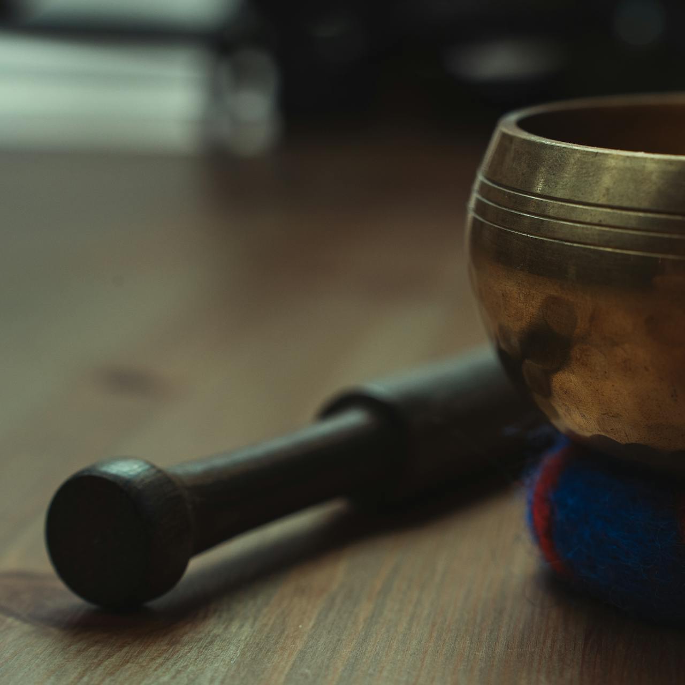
<question>What's the camera depth reading for the wooden mallet at (281, 476) in mm?</question>
<answer>359 mm</answer>
<question>At what distance from the camera does pixel (159, 493) appear in mm?</question>
<answer>332 mm</answer>
<question>What's the z-distance of pixel (271, 485) from the camera in mm?</question>
<answer>356 mm</answer>
<question>Work out how far pixel (271, 485) is from the wooden mallet at (281, 476). Answer in mm.</question>
<answer>3 mm</answer>
